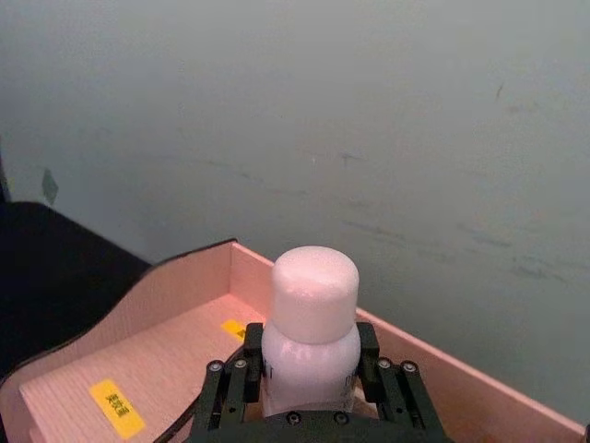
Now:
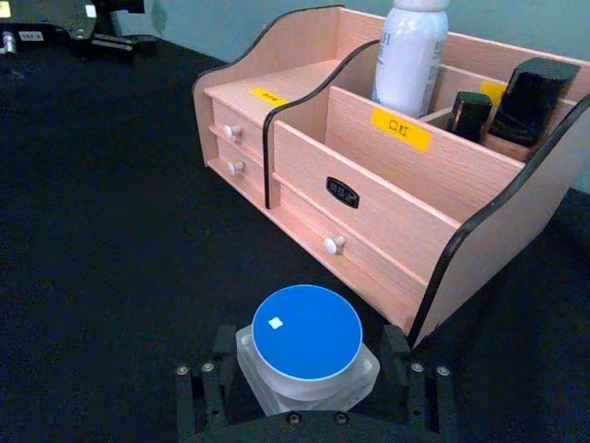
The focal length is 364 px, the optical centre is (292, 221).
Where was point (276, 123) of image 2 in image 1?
out of view
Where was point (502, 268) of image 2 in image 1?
out of view
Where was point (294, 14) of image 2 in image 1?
[170, 263]
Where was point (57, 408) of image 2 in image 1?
out of view
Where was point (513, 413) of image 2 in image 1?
out of view
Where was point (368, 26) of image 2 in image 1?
[264, 272]
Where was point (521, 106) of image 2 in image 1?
out of view
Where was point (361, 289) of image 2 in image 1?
out of view
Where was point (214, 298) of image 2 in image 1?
out of view
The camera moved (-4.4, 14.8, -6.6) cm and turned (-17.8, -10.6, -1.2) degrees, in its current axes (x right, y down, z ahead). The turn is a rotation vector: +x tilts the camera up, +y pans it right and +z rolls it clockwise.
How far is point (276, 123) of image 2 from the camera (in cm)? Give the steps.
Match in image 1: out of view, so can't triangulate
Depth ≈ 27.5 cm
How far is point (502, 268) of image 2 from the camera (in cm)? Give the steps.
Match in image 1: out of view, so can't triangulate
Depth ≈ 27.9 cm
